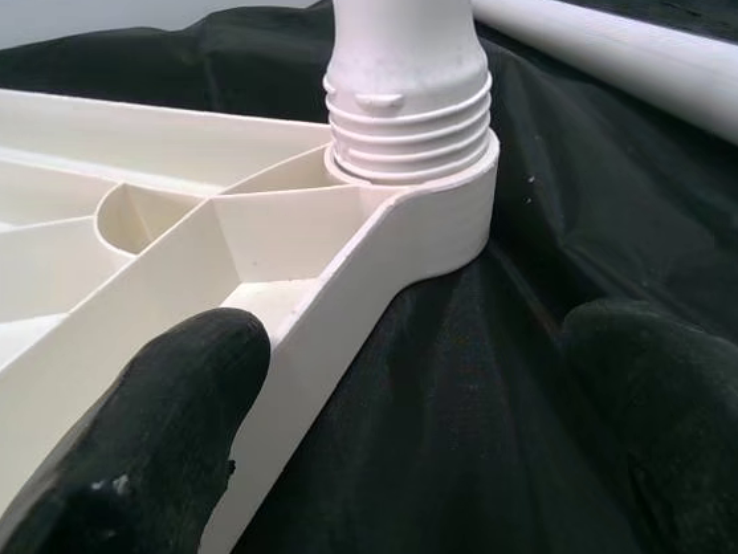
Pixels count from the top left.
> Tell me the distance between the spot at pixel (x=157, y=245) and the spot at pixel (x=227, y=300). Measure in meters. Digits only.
0.035
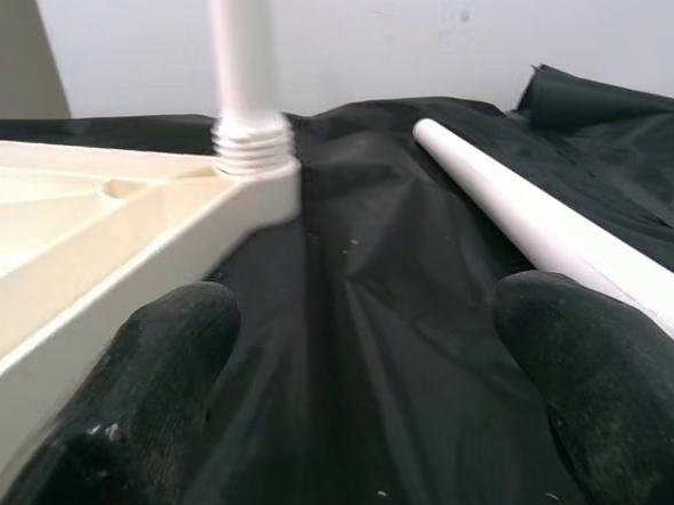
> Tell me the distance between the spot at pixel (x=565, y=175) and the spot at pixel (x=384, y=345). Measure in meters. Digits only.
0.217
